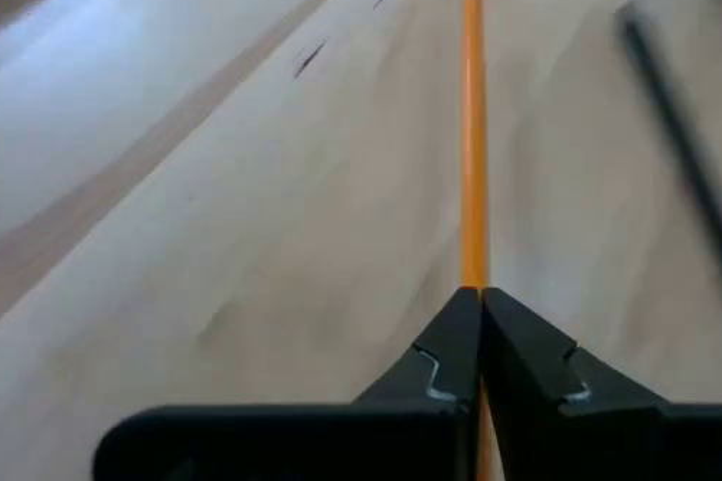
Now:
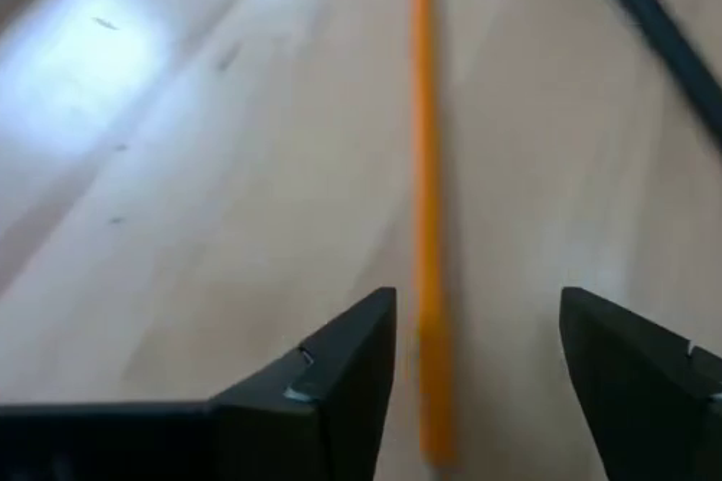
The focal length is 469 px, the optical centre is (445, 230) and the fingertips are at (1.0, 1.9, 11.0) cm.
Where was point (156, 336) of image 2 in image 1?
[231, 309]
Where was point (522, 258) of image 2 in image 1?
[545, 305]
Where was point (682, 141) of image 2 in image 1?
[678, 228]
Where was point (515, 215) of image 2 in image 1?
[542, 268]
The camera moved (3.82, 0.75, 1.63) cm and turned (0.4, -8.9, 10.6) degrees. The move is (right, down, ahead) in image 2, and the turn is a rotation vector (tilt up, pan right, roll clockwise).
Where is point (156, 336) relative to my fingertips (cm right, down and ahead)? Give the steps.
Match in image 1: (231, 309)
Lens distortion: small
Corrected for the turn = (231, 309) rotated by (-0.4, 8.9, -10.6) degrees = (330, 338)
Parallax in x = 330 - 156 = 174 px
Pixels from centre = 330 - 445 = -115 px
Depth = (focal length * move right - pixels from centre * move ahead) / parallax = (469 * 3.82 - (-115) * 1.63) / 174 = (1791.58 - (-187.45)) / 174 = 1979.03 / 174 = 11.4 cm
Right of the camera = (x - centre x) * depth / focal length = (156 - 445) * 11.4 / 469 = -7.0 cm
Down from the camera = (y - centre y) * depth / focal length = (336 - 230) * 11.4 / 469 = 2.6 cm
Offset = (right, down, depth) - fingertips = (-7.0, 2.6, 11.4) - (1.0, 1.9, 11.0) = (-8.0, 0.7, 0.4) cm
Is that point where the fingertips would close? no
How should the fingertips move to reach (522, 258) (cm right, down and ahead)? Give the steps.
Match in image 1: (545, 305)
Lens distortion: small
Corrected for the turn = (545, 305) rotated by (-0.4, 8.9, -10.6) degrees = (637, 285)
Parallax in x = 637 - 522 = 115 px
Pixels from centre = 637 - 445 = 192 px
Depth = (focal length * move right - pixels from centre * move ahead) / parallax = (469 * 3.82 - 192 * 1.63) / 115 = (1791.58 - 312.96) / 115 = 1478.62 / 115 = 12.9 cm
Right of the camera = (x - centre x) * depth / focal length = (522 - 445) * 12.9 / 469 = 2.1 cm
Down from the camera = (y - centre y) * depth / focal length = (258 - 230) * 12.9 / 469 = 0.8 cm
Offset = (right, down, depth) - fingertips = (2.1, 0.8, 12.9) - (1.0, 1.9, 11.0) = (1.1, -1.1, 1.9) cm
Is that point where the fingertips would close? no
